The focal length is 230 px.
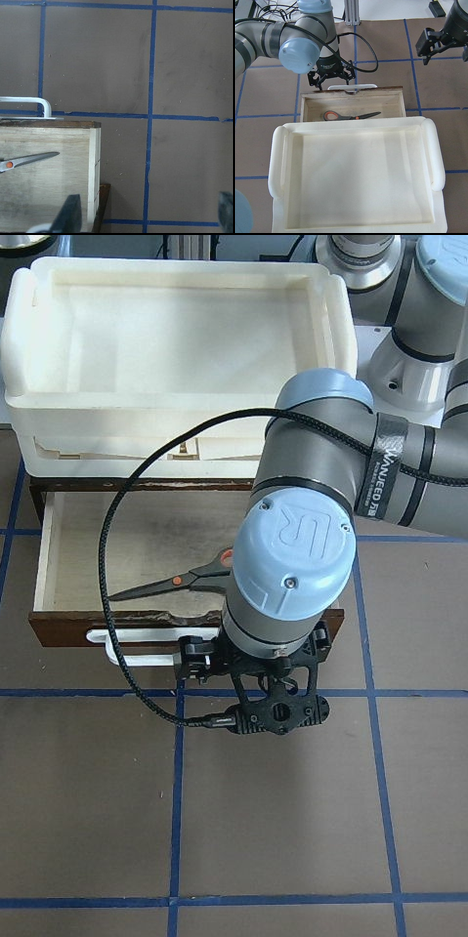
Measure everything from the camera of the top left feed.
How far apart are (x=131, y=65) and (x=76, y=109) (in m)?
0.154

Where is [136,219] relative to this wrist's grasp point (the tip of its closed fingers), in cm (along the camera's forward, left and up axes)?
(34.2, -2.3, -17.3)

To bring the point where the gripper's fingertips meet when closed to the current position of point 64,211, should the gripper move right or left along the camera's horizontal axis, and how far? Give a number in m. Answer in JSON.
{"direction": "left", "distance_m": 0.051}

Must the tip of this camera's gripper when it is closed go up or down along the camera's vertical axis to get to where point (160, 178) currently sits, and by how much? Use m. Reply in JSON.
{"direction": "down", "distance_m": 0.080}

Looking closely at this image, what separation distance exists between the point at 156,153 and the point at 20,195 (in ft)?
0.906

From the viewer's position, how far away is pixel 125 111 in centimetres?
49.5

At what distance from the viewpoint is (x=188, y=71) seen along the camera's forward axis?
484 mm

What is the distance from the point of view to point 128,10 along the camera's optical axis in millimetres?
486

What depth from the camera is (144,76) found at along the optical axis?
49.0 centimetres

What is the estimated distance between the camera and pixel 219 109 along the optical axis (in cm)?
48.4

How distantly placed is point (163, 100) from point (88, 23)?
233 mm

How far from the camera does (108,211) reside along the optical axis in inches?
19.82

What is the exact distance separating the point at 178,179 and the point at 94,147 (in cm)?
25.4

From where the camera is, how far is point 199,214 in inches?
19.44

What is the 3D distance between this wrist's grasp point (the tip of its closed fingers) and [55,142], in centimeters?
25.4

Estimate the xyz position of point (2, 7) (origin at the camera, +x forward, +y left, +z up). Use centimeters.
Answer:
(50.0, 24.4, 23.5)

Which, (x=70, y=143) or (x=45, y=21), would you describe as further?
(x=45, y=21)

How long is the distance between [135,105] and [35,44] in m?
0.255

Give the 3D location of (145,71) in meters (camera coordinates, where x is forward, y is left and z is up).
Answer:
(0.489, -0.063, 0.098)

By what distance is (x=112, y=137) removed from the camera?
49.8 centimetres

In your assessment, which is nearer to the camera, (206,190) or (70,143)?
(70,143)

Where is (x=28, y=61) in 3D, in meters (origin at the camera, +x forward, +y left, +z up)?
(0.502, 0.191, 0.120)

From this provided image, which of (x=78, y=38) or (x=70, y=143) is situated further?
(x=78, y=38)

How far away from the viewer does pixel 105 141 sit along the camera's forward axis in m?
0.499

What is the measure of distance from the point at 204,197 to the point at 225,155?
0.352 feet
